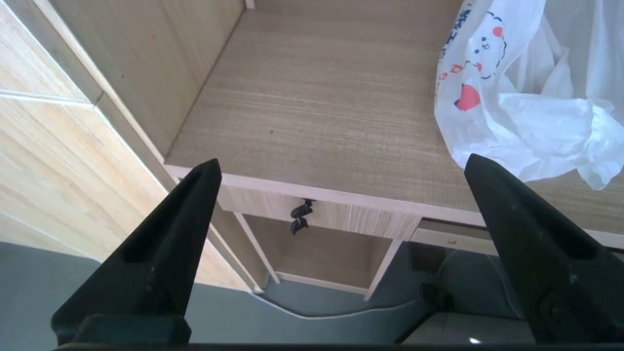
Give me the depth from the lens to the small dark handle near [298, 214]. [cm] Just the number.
37.7

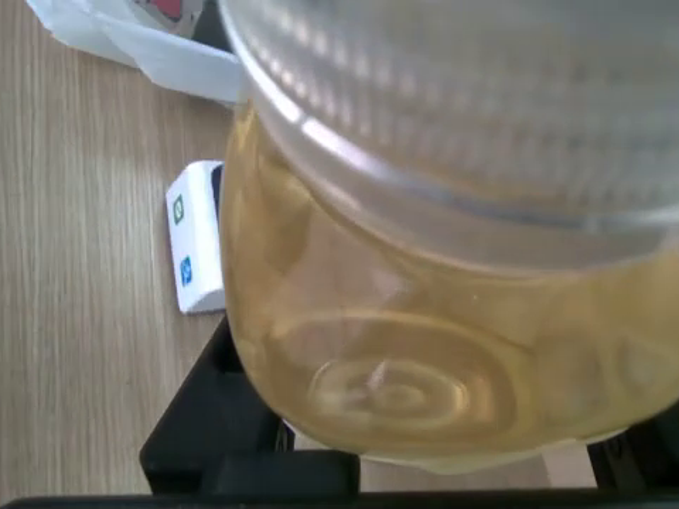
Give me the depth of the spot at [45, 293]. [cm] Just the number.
28.9

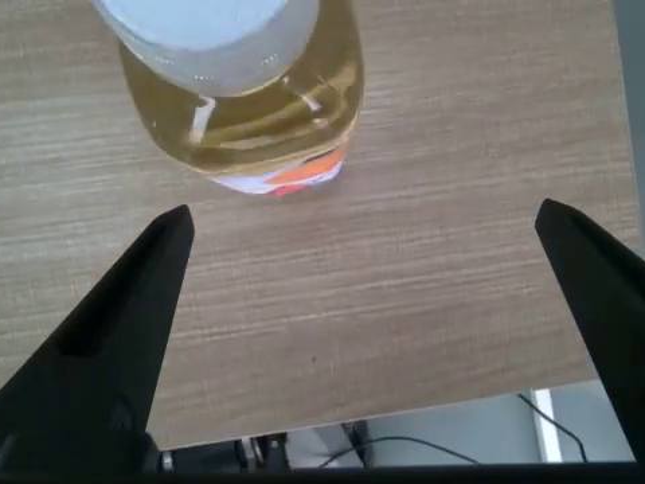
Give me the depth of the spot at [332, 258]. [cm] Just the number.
25.7

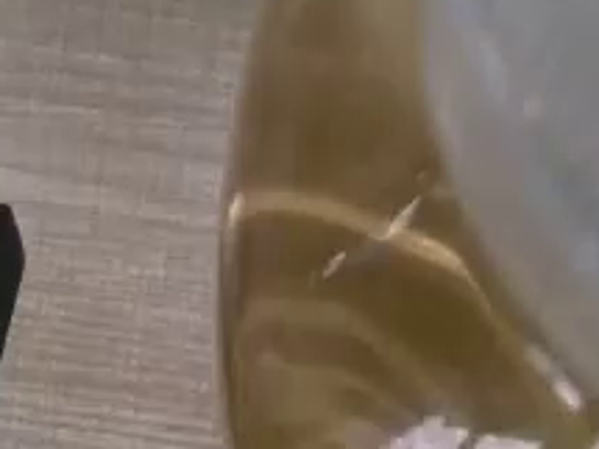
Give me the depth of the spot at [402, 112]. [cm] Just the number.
20.1

